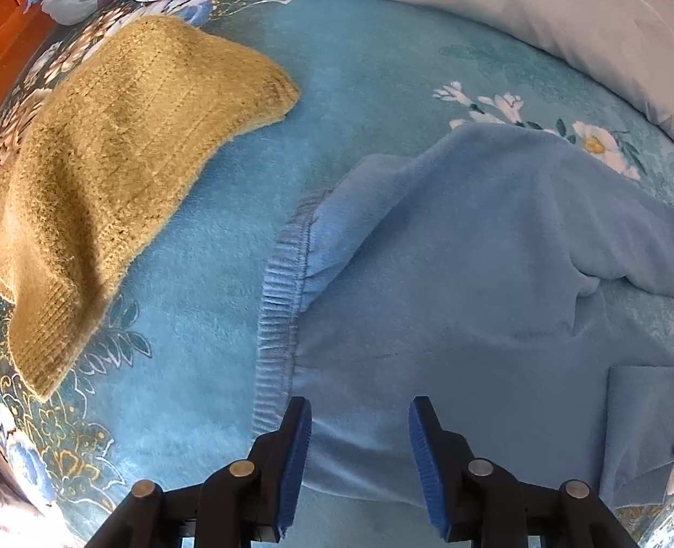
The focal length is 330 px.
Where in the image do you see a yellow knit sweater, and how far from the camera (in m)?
(105, 177), 0.189 m

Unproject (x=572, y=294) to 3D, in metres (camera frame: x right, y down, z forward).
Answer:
(0.182, 0.010, 0.211)

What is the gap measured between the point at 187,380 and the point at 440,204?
0.743 feet

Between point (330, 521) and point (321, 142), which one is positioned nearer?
point (330, 521)

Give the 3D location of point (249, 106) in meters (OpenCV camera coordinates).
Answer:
(-0.063, -0.121, 0.210)

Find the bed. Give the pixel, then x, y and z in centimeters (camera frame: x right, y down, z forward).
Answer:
(186, 339), at (-11.3, 4.5, 22.6)

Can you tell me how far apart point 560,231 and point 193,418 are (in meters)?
0.317

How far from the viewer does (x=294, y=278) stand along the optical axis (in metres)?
0.200

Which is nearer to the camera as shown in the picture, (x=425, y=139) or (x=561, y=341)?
(x=561, y=341)

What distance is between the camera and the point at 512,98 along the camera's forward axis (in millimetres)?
263

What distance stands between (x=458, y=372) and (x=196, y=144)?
0.240m

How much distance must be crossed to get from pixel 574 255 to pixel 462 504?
241 millimetres

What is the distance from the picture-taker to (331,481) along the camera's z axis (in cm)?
19.1

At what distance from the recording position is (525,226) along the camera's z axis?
0.224m

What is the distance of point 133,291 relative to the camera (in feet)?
0.746

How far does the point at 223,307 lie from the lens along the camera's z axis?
0.231 meters

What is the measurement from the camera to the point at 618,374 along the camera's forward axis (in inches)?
7.97

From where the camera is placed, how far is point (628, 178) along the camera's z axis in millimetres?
248
